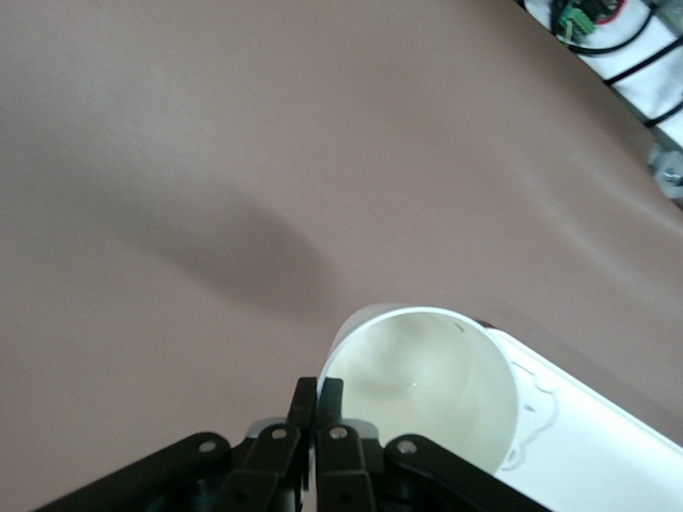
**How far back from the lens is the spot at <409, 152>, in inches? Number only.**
13.1

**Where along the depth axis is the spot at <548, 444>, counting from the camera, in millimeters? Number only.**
362

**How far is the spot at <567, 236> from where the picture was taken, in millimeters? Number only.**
352

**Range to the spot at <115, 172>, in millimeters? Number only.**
312

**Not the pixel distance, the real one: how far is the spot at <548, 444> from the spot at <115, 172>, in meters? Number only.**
0.424

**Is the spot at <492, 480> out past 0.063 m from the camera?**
Yes

